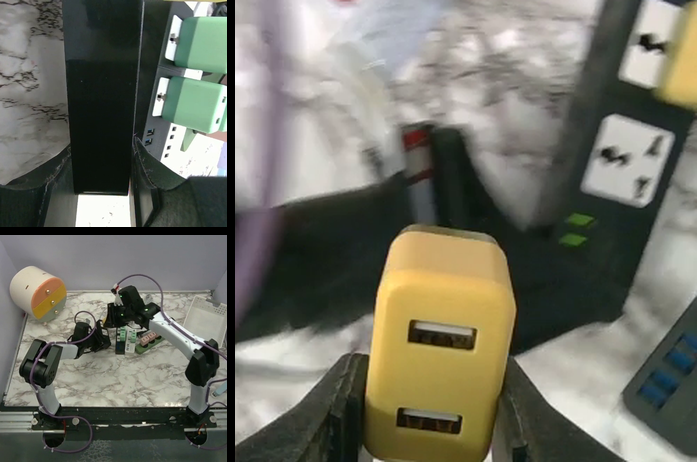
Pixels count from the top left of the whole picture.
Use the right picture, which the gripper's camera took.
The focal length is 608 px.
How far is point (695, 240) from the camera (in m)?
0.31
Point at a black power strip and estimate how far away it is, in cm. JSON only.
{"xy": [620, 160], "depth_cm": 27.1}
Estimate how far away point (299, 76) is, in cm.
40.8
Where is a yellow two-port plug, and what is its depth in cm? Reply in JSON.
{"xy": [439, 349], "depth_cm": 11.4}
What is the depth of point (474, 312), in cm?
11.2
